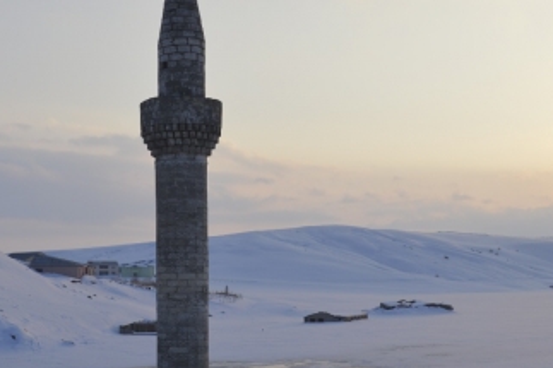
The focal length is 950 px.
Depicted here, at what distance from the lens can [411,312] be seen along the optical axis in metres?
74.8

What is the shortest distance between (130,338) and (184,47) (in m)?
33.7

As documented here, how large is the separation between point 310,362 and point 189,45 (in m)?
24.6

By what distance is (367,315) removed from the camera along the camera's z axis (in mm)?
71983

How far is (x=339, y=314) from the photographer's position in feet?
238

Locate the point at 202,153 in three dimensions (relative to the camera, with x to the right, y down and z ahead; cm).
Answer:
(-148, -62, 1897)

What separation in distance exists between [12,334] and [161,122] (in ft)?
97.4

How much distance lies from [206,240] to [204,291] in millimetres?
1200

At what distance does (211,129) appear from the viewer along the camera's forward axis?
1887 cm

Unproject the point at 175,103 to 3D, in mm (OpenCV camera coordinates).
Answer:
(-2009, -1599, 18693)

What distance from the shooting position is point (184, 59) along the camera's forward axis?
62.7ft

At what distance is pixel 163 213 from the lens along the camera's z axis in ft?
61.0

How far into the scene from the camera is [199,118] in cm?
1865

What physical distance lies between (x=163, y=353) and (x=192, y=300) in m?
1.18

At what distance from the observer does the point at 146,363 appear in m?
40.4

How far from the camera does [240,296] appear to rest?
76499 mm

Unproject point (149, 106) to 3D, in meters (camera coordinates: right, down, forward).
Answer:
(-2.56, -1.56, 18.96)

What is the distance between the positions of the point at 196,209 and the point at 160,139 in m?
1.57
